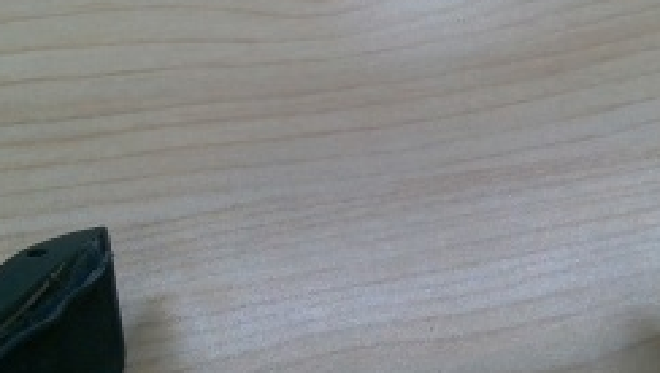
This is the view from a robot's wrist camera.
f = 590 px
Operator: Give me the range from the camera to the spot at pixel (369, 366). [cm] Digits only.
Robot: 9.5
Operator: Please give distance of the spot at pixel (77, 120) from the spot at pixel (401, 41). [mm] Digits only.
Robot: 68
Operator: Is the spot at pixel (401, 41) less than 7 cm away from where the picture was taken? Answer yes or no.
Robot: No.
